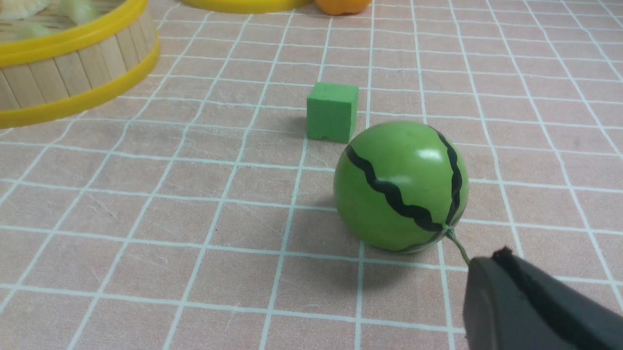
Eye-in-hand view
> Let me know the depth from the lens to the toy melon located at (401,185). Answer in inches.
8.8 in.
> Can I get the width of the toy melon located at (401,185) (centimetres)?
7.3 cm.
